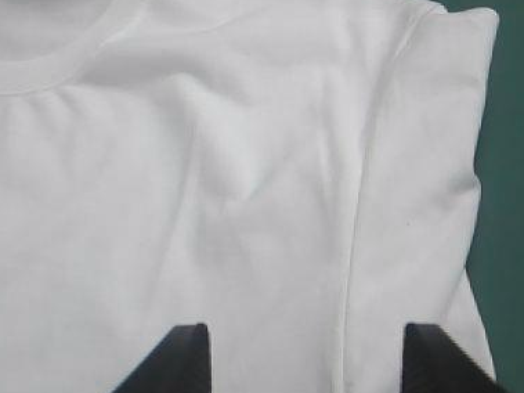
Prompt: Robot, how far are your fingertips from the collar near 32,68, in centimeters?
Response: The fingertips are 32.4 cm from the collar near 32,68.

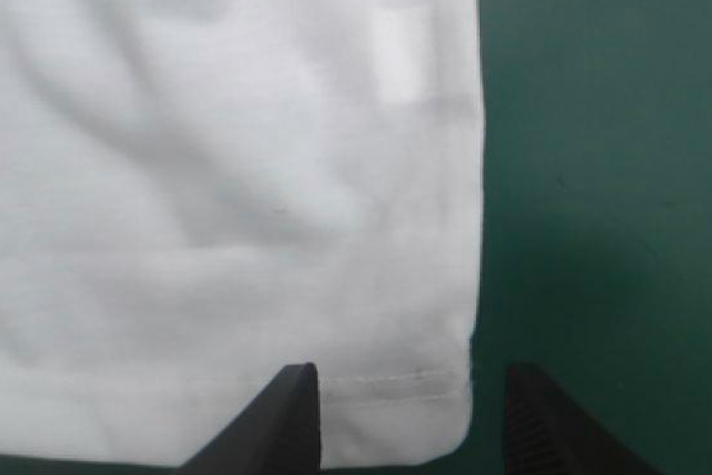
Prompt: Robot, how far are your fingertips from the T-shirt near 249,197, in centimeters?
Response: The fingertips are 5.9 cm from the T-shirt near 249,197.

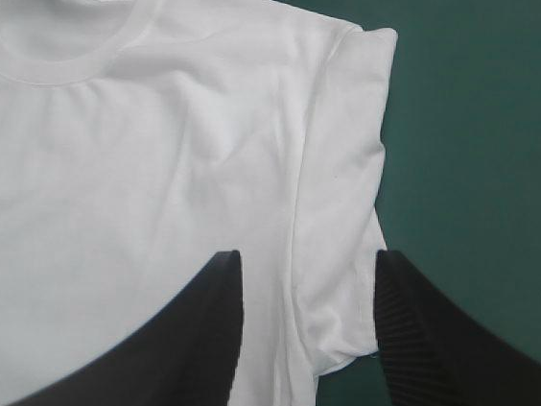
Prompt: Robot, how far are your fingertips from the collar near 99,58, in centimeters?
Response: The fingertips are 32.1 cm from the collar near 99,58.

